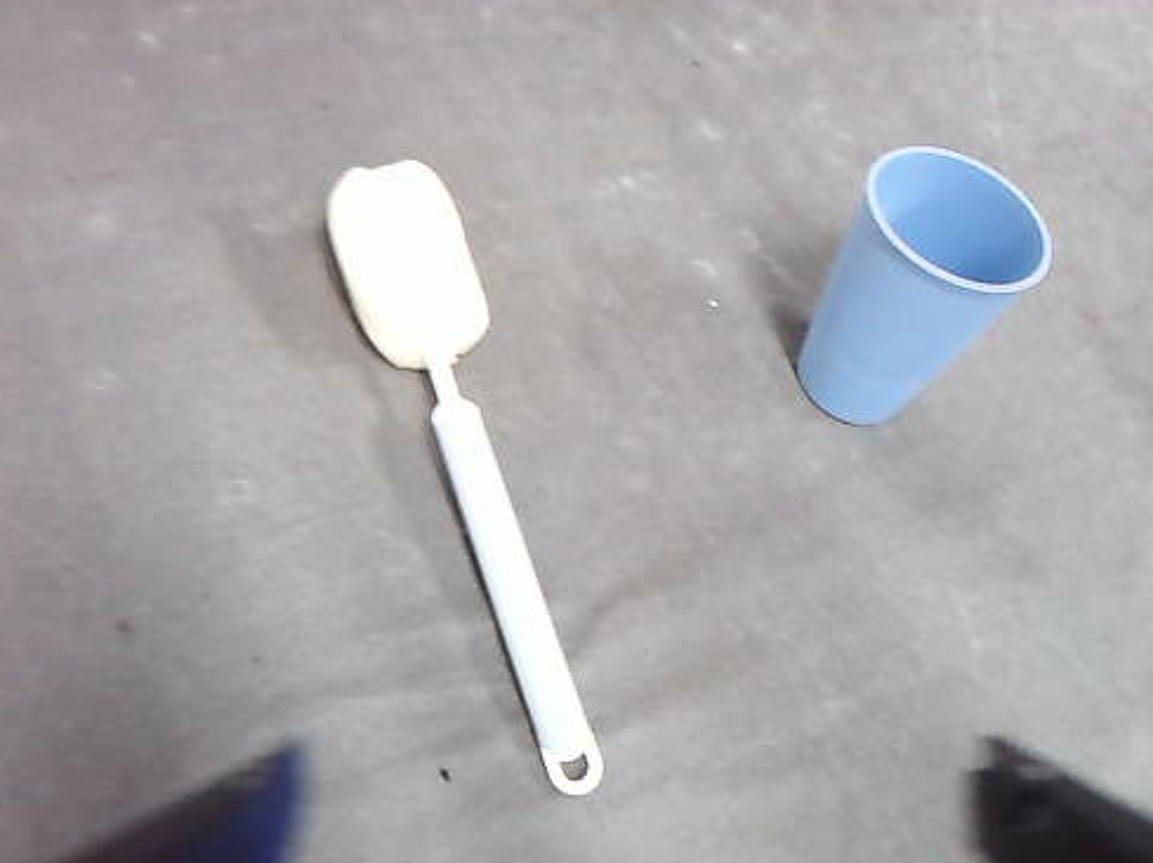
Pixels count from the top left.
**Question:** Looking at the picture, what's the actual width of the cup near 946,239 in centimetres? Use a full sentence.
**Answer:** Edge to edge, the cup near 946,239 spans 6.9 cm.

**Question:** Distance between the cup near 946,239 and the brush handle near 564,736 please
Use centimetres. Use a full sentence.
**Answer:** The distance separating the cup near 946,239 and the brush handle near 564,736 is roughly 27.5 cm.

**Question:** So which is further, the brush handle near 564,736 or the cup near 946,239? Use a full sentence.
**Answer:** Given the brush handle near 564,736 and the cup near 946,239, the farther one from the lens is the cup.

